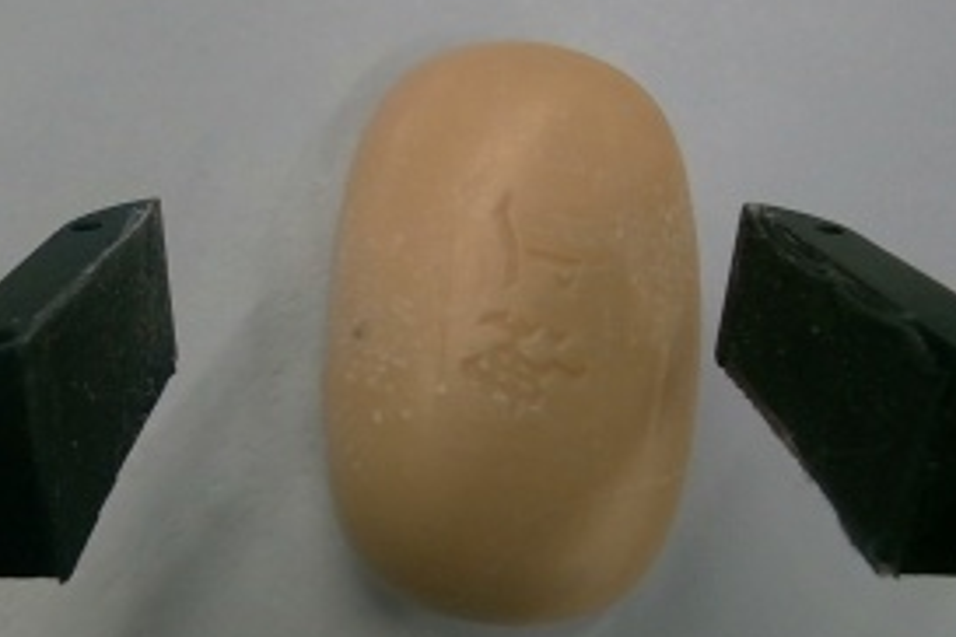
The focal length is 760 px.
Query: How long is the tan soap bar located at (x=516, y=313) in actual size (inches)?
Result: Approximately 3.6 in.
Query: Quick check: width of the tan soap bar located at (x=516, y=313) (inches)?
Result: It measures about 2.2 in.
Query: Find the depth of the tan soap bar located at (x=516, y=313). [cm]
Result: Looks like 10.9 cm.
